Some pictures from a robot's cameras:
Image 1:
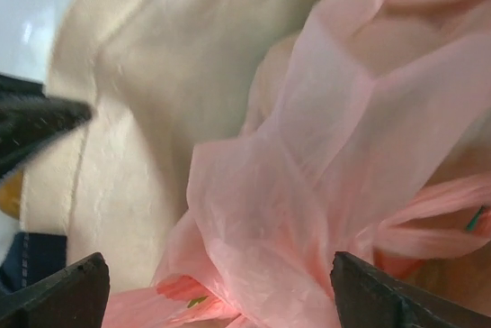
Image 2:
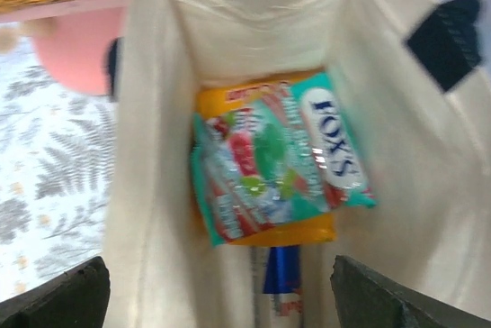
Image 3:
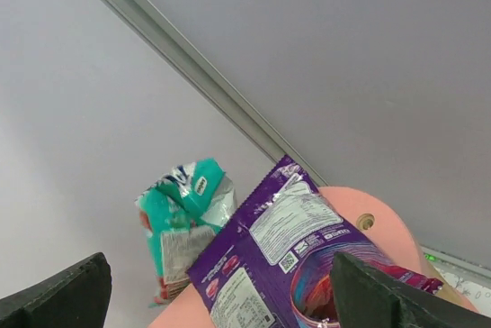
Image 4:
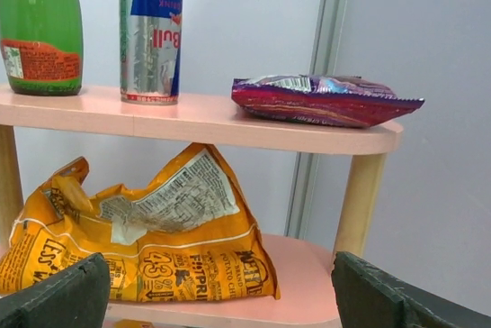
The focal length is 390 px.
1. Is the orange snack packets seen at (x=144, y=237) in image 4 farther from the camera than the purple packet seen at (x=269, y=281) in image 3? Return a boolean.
true
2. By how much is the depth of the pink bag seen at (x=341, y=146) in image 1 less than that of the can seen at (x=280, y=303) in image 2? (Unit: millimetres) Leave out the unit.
277
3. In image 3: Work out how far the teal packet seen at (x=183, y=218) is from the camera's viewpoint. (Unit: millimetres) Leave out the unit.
320
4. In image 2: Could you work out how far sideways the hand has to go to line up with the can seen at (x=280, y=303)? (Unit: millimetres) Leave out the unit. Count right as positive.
+66
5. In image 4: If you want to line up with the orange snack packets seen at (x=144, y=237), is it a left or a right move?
left
